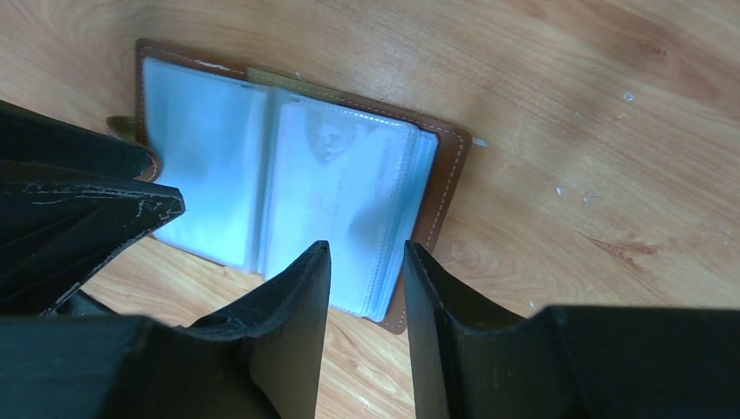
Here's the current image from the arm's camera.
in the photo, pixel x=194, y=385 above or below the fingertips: Below.
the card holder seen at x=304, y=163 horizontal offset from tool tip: Left: 21 millimetres.
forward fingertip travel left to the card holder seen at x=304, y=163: 38 millimetres.
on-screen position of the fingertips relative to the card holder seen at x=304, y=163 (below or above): Below.
